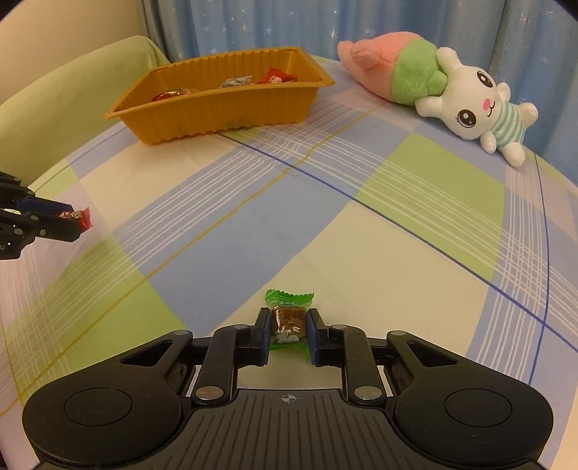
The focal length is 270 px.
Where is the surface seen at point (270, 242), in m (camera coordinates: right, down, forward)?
(-0.014, -0.006, 0.209)

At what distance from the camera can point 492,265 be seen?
0.624 ft

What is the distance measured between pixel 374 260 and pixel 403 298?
37 millimetres

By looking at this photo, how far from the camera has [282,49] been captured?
361mm

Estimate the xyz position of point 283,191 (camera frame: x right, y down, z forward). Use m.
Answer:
(-0.004, -0.054, 0.243)

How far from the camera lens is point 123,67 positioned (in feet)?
2.69

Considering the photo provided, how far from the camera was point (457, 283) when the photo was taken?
0.18 m

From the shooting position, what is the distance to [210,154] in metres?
0.28

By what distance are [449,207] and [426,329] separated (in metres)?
0.13

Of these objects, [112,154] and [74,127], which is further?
[74,127]

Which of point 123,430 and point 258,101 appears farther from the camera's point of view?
point 258,101

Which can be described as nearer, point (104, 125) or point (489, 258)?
point (489, 258)

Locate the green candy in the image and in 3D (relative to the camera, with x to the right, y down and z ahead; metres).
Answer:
(287, 318), at (0.000, 0.034, 0.132)

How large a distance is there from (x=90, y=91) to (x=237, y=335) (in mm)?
1291

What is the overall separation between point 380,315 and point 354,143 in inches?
8.17

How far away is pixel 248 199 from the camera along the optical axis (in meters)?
0.24

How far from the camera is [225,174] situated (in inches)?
10.25

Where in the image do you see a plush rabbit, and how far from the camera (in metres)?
[466,108], 0.275 metres

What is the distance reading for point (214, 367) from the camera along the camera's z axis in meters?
0.07
